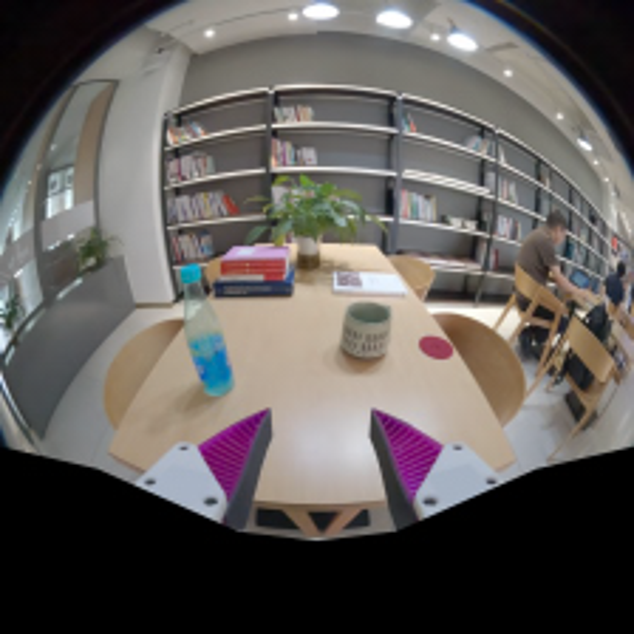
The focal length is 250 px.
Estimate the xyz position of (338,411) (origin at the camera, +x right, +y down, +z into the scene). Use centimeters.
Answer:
(3.3, 15.6, 38.1)

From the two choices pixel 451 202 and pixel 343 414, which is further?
pixel 451 202

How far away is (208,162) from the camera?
5.880ft

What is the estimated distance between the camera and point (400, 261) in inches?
49.06

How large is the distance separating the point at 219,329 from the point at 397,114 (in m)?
2.171

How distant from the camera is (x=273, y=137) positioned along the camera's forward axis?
172.6cm

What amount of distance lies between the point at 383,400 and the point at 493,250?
8.718ft

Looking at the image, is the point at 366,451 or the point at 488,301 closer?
the point at 366,451

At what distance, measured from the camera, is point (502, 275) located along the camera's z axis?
2.149 meters

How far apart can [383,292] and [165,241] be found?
7.375 ft

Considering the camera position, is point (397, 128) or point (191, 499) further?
point (397, 128)

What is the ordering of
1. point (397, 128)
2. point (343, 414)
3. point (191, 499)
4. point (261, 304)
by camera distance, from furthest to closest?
point (397, 128)
point (261, 304)
point (343, 414)
point (191, 499)

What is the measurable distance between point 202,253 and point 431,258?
7.472ft

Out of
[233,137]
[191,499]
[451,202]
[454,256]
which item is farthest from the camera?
[454,256]

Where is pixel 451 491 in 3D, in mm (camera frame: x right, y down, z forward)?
(51, 67, 65)

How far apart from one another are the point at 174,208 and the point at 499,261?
370.3cm

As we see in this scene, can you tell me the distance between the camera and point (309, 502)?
244mm

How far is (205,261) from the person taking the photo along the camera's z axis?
221.7cm

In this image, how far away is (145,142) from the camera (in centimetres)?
139.5

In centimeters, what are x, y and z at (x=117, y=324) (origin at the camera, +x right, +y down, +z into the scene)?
(-212.4, 8.4, 195.7)

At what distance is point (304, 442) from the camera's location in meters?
0.328

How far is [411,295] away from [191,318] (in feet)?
2.186

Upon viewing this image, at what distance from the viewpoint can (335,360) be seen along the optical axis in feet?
1.623
